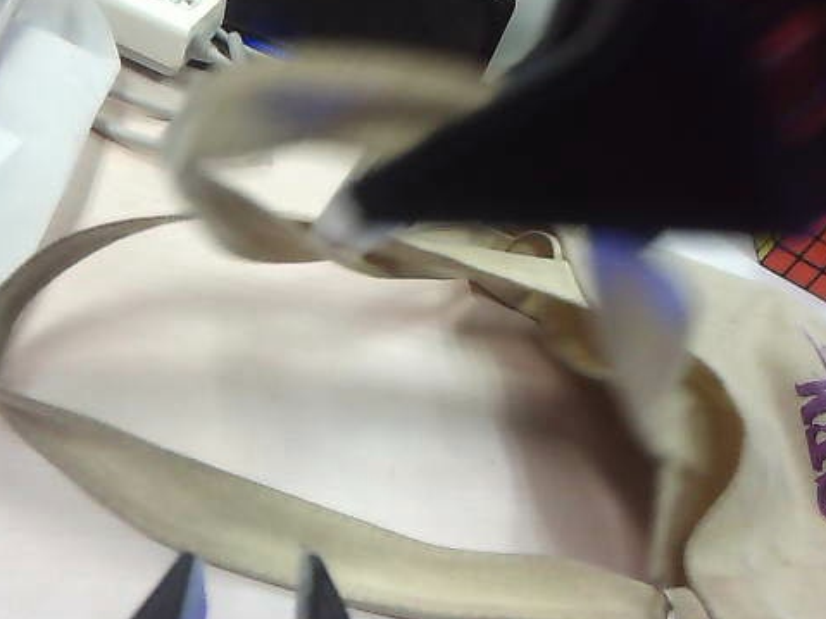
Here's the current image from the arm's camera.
If I draw an arrow from the gripper to the white power strip at (157, 9), does it point left or right?

Left.

To centre the white power strip at (157, 9) in the frame, would a left or right pan of the camera help?

Left.

